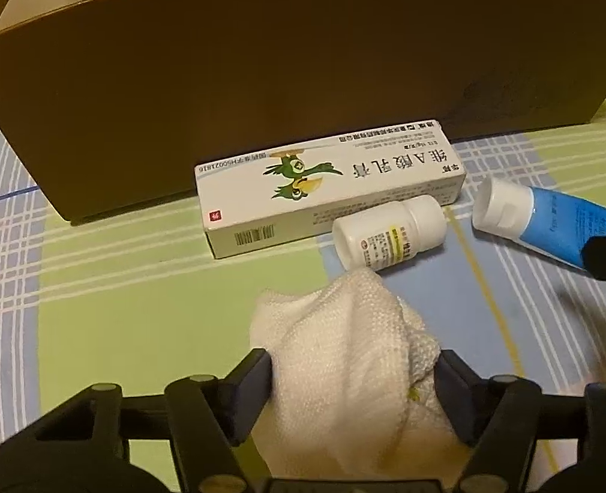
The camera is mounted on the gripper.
estimated depth of the small white bottle at pixel x=390, y=235 ... 7 inches.
farthest of the white medicine carton at pixel x=330, y=186 and the white knitted cloth at pixel x=348, y=349 ... The white medicine carton.
distance camera to the spot at x=455, y=346 ... 7 inches.
deeper of the spot at x=189, y=129 and the spot at x=84, y=234 ... The spot at x=84, y=234.
the spot at x=602, y=304 distance from lens ... 8 inches.
